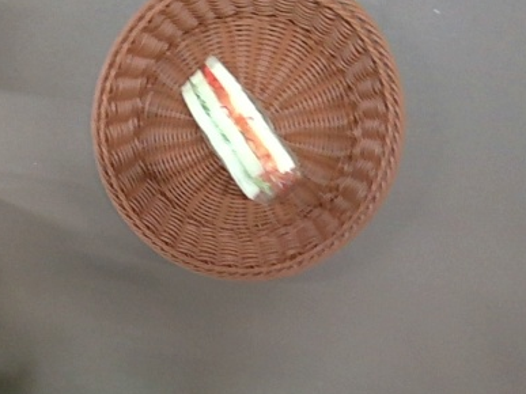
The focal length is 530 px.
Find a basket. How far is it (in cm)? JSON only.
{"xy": [163, 223], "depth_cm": 55.5}
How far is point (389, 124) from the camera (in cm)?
48.4
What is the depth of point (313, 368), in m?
0.645
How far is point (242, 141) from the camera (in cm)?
45.3
